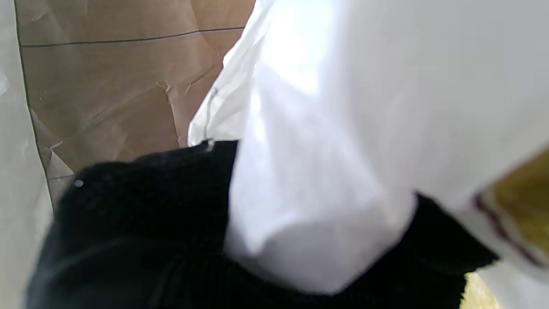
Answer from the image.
Point (190, 103) has a depth from the camera of 0.470 meters.
From point (165, 71) to point (49, 37) it is 0.194 meters.
The direct distance between point (190, 103) and point (15, 260) works out to 0.403 meters.
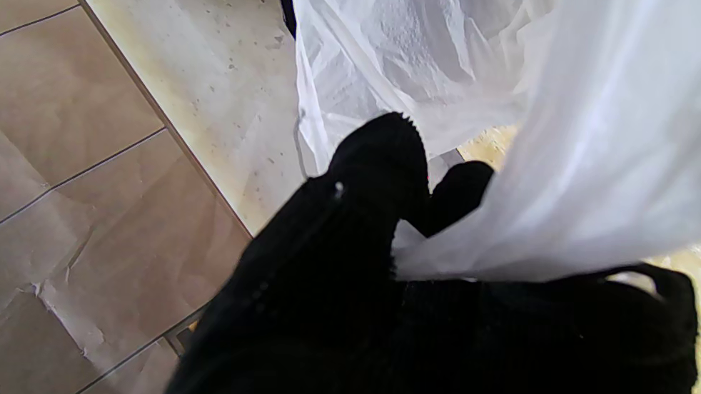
Point (71, 298) has a depth from the camera of 0.501 meters.
From point (77, 387) to point (223, 28) it is 0.516 meters.
The direct distance between point (205, 261) and point (47, 145) works out to 0.251 meters.
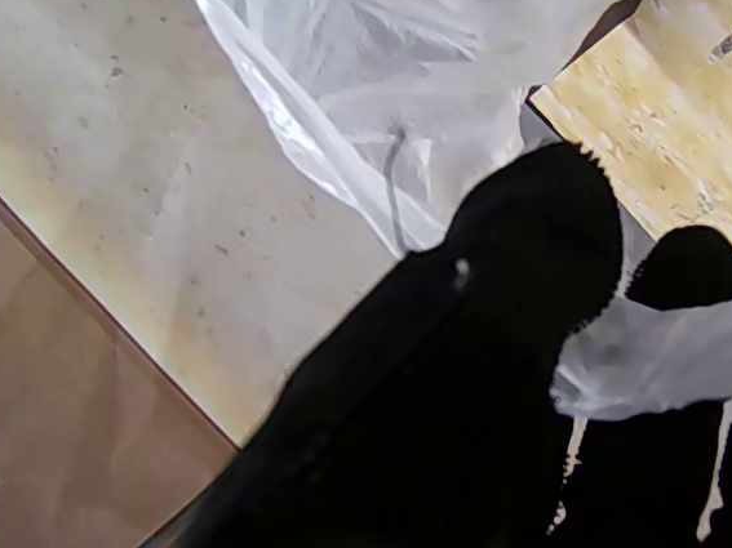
Point (327, 417) has a depth from the camera of 0.068 meters.
From point (79, 215) to point (103, 127) it is 0.067 meters.
The direct distance between point (699, 32) and point (34, 205) works out to 0.446 meters.
